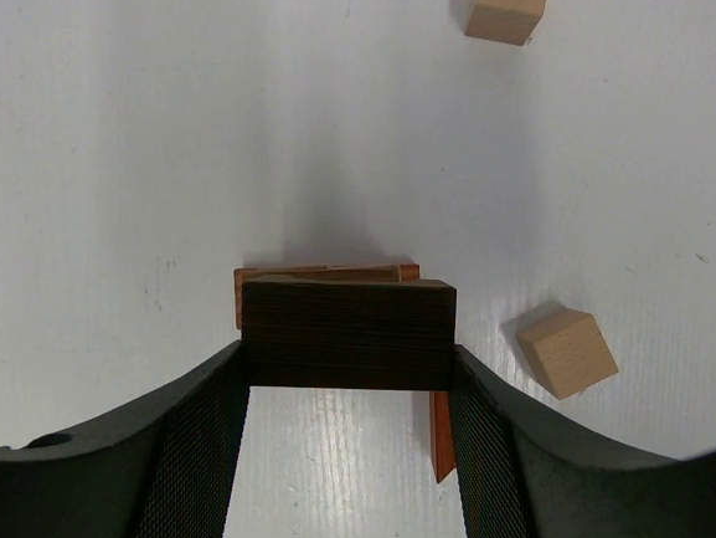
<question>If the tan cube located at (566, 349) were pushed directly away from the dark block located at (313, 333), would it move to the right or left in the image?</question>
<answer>right</answer>
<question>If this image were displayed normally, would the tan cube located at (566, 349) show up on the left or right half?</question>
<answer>right</answer>
